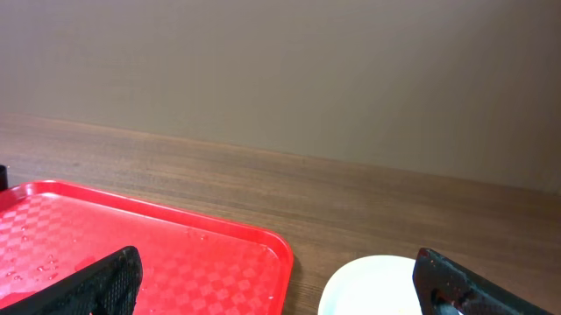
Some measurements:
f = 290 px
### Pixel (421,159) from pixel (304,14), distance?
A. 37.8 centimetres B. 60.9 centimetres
A

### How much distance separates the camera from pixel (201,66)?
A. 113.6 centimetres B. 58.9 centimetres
B

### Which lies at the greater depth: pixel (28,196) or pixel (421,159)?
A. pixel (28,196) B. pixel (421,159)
B

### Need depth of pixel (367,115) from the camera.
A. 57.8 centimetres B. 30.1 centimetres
A

